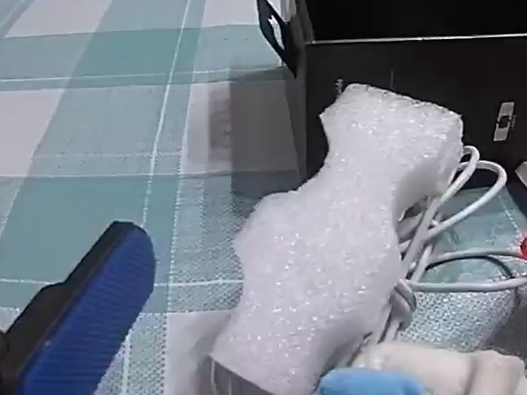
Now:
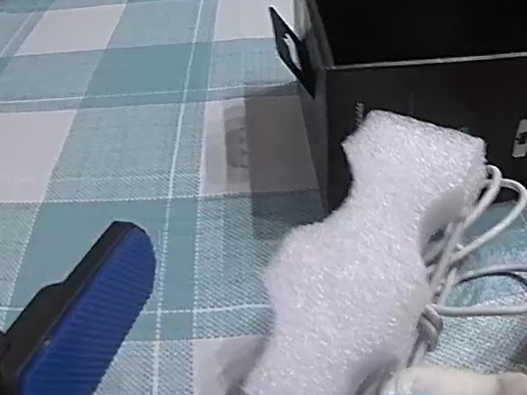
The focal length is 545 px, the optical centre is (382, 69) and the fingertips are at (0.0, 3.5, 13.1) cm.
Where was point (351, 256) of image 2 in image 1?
[323, 224]
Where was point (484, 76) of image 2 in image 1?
[465, 57]
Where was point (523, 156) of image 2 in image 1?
[503, 140]
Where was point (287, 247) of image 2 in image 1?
[259, 214]
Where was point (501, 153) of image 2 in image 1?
[482, 137]
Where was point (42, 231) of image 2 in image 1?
[23, 205]
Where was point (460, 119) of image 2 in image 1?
[439, 97]
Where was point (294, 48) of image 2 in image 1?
[278, 28]
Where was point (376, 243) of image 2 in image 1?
[349, 211]
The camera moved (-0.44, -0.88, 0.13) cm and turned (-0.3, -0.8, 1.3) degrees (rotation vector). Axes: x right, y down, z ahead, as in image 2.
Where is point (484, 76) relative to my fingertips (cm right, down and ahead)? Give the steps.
Match in image 1: (465, 57)
Lens distortion: small
Without the rotation = (465, 57) rotated by (0.3, 0.8, -1.3) degrees = (472, 52)
Shift in y = 52 - 76 = -24 px
Pixels from centre = 52 - 69 = -17 px
Depth = (focal length · move down - pixels from centre · move ahead) / shift = (545 · (-0.88) - (-17) · 0.13) / (-24) = (-479.6 - (-2.21)) / (-24) = -477.39 / (-24) = 19.9 cm
Right of the camera = (x - centre x) · depth / focal length = (484 - 382) · 19.9 / 545 = 3.7 cm
Down from the camera = (y - centre y) · depth / focal length = (76 - 69) · 19.9 / 545 = 0.3 cm
Offset = (right, down, depth) - fingertips = (3.7, 0.3, 19.9) - (0.0, 3.5, 13.1) = (3.7, -3.2, 6.8) cm
Would the fingertips close on that exact spot? no
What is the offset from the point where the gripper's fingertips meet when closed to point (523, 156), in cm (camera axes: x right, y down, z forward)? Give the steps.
Match in image 1: (503, 140)
Lens distortion: small
Without the rotation = (503, 140) rotated by (0.3, 0.8, -1.3) degrees = (512, 134)
Shift in y = 134 - 156 = -22 px
Pixels from centre = 134 - 69 = 65 px
Depth = (focal length · move down - pixels from centre · move ahead) / shift = (545 · (-0.88) - 65 · 0.13) / (-22) = (-479.6 - 8.45) / (-22) = -488.05 / (-22) = 22.2 cm
Right of the camera ≈ 5.9 cm
Down from the camera ≈ 3.6 cm
Offset = (right, down, depth) - fingertips = (5.9, 3.6, 22.2) - (0.0, 3.5, 13.1) = (5.9, 0.1, 9.1) cm
Would the fingertips close on that exact spot? no
